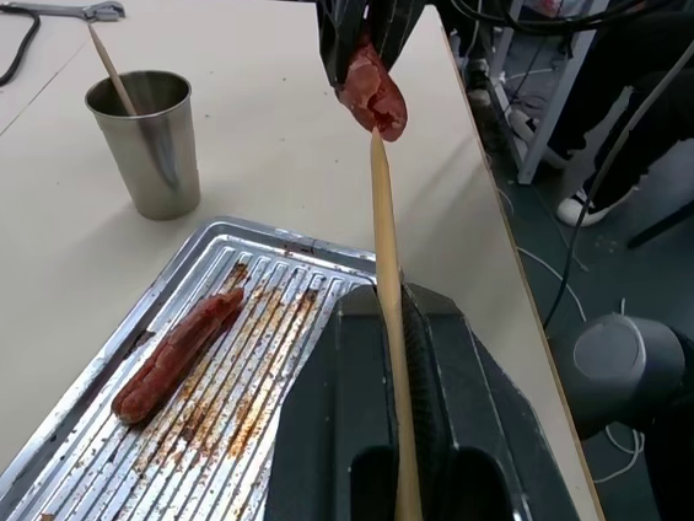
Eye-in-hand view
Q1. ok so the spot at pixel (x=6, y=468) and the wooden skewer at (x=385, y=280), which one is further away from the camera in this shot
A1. spot at pixel (x=6, y=468)

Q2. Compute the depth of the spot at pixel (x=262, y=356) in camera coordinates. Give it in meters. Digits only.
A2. 0.266

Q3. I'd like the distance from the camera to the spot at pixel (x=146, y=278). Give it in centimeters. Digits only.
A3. 30.5

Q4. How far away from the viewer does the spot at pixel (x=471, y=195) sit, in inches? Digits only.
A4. 15.2

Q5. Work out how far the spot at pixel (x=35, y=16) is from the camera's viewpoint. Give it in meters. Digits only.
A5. 0.585

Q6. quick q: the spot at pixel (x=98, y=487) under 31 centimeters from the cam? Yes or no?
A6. Yes.

